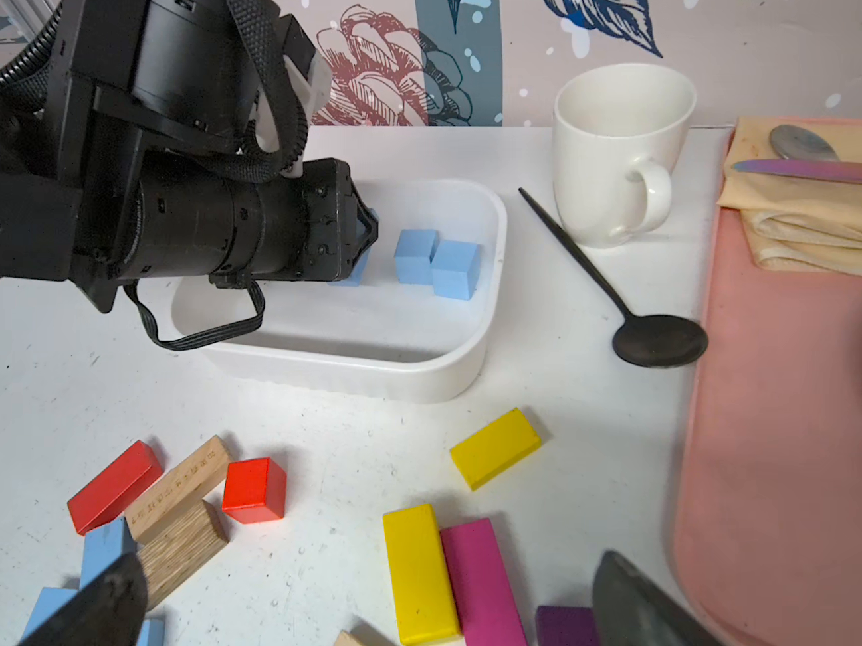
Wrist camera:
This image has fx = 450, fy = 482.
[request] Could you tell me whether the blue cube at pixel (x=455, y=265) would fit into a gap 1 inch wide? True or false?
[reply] false
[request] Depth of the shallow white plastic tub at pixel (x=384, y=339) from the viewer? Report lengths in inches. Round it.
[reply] 14 inches
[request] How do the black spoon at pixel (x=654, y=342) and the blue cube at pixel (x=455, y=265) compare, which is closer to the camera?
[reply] the black spoon
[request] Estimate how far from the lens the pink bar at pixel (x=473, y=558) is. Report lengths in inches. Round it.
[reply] 9 inches
